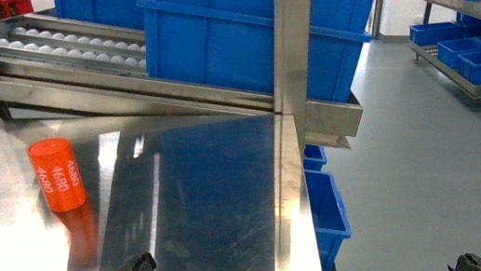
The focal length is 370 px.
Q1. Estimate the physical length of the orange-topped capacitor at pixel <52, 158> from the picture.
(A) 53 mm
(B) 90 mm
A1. B

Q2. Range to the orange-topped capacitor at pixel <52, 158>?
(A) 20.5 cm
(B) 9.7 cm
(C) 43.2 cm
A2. C

